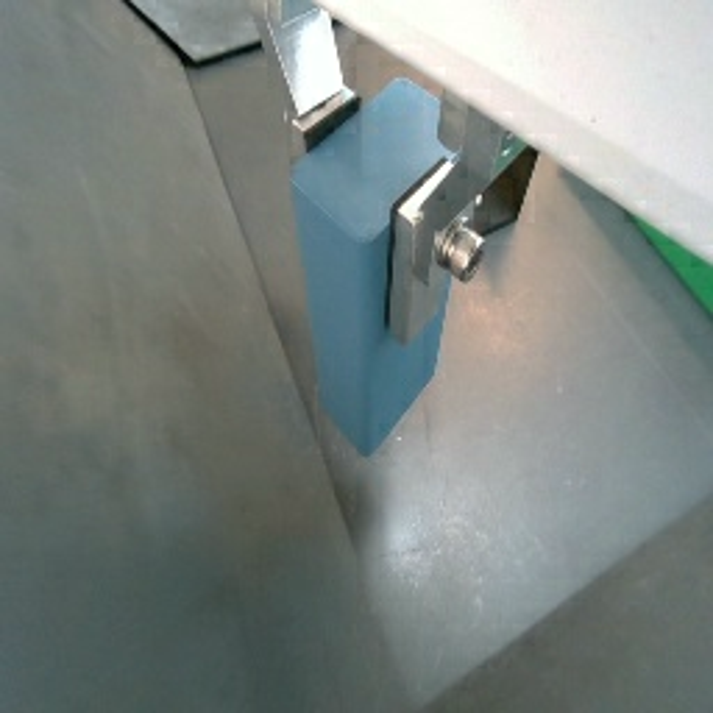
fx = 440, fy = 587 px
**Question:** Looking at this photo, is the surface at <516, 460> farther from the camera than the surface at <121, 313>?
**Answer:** yes

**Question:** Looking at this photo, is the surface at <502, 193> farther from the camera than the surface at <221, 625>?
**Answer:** yes

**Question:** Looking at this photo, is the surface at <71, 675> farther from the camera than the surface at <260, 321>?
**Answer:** no

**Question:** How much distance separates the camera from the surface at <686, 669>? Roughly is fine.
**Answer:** 19cm

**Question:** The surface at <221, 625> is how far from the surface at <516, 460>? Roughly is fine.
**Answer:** 20cm

